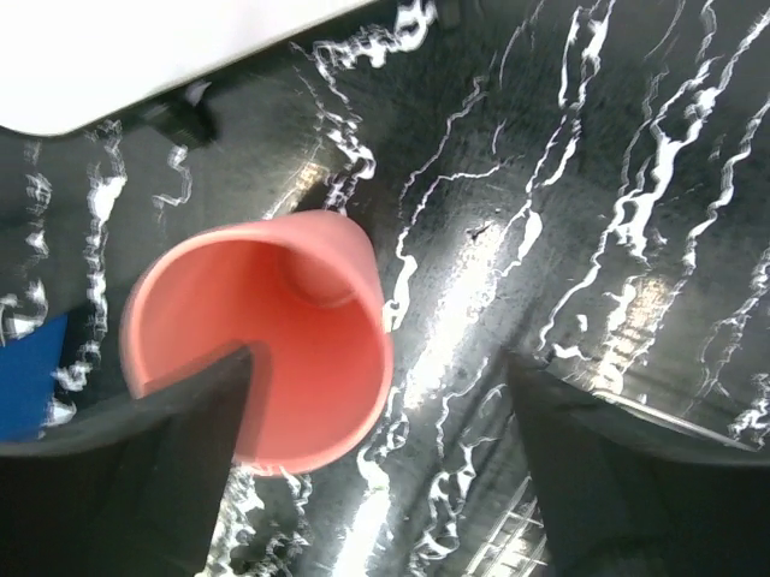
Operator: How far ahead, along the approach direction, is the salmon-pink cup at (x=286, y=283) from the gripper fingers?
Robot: 10.0 cm
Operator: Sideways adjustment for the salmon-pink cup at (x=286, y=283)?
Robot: 5.7 cm to the left
